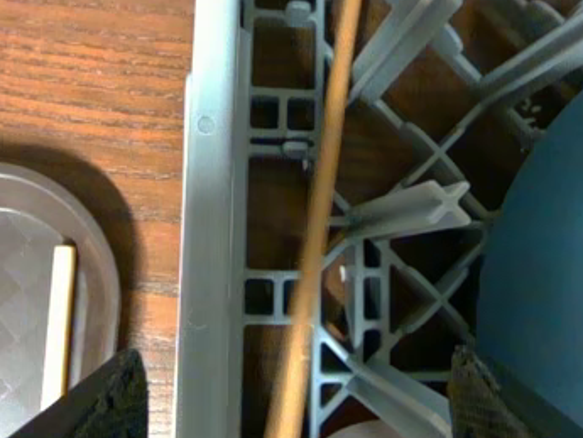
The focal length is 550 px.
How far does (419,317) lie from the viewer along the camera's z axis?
0.635 ft

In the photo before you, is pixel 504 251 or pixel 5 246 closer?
pixel 504 251

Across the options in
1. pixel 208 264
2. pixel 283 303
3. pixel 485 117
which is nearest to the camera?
pixel 208 264

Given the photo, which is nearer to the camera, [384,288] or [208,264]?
[208,264]

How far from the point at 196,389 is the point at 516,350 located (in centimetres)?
9.3

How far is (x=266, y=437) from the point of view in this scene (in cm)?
19.9

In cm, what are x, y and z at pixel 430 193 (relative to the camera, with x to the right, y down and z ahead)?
(3.3, -0.6, 13.0)

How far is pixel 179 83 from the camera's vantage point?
213 millimetres

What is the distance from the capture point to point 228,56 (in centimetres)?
11.1

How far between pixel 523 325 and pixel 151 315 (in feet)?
0.417

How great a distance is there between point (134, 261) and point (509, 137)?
0.504 ft

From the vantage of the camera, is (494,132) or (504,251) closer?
(504,251)

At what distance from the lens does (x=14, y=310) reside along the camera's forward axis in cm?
19.7

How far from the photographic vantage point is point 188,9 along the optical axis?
0.217 meters

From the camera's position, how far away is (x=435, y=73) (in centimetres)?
22.0

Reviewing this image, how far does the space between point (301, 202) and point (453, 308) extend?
0.068 meters

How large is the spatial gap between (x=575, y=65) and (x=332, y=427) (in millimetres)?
144

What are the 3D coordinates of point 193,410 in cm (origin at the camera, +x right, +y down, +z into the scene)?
(-1.9, 3.6, 10.5)

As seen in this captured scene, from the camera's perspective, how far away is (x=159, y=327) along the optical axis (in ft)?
0.670

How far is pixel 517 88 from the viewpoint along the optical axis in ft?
0.623

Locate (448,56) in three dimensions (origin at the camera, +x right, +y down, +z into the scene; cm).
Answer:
(6.1, -6.3, 21.2)

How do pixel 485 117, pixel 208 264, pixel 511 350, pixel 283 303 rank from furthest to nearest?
pixel 485 117 → pixel 283 303 → pixel 511 350 → pixel 208 264

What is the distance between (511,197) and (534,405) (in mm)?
102
